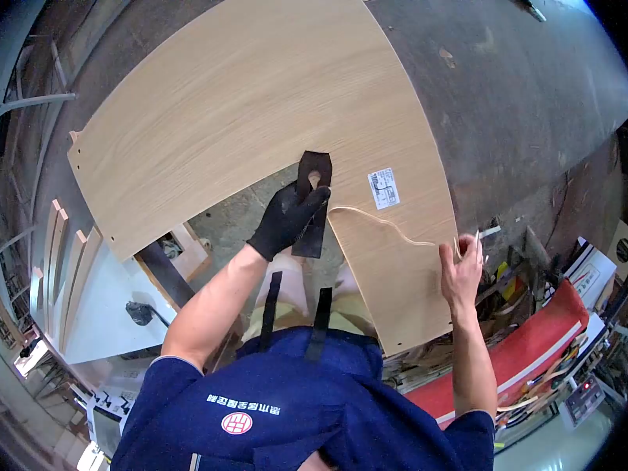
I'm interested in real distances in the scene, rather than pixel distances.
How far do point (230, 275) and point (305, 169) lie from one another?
19.5 centimetres

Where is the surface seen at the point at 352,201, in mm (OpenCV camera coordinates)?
(61, -53, 378)

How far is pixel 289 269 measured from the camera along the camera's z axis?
2.450 feet

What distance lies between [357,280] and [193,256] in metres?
0.891

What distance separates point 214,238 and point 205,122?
108.0cm

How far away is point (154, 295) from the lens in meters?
0.485

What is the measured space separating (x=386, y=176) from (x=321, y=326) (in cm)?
36.5

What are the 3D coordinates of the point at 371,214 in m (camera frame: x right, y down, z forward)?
(0.094, -0.033, 0.383)

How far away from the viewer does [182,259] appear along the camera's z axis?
100.9 cm

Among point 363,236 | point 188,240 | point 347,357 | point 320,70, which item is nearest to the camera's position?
point 320,70

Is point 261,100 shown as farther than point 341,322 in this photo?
No

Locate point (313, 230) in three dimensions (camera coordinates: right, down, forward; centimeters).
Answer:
(-0.1, -0.7, 39.4)

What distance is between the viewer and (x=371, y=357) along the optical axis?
483mm

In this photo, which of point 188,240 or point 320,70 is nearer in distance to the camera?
point 320,70

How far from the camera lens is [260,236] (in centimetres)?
36.0

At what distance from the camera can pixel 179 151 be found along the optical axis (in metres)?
0.338

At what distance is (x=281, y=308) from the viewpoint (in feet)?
1.978

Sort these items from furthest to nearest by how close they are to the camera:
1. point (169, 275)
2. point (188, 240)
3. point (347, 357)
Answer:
point (188, 240)
point (169, 275)
point (347, 357)

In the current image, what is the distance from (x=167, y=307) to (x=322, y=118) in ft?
1.759

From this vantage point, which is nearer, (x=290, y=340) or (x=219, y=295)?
(x=219, y=295)

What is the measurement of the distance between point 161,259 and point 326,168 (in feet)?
1.523

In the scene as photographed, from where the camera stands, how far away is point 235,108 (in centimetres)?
31.9

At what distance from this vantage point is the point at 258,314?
1.934 feet
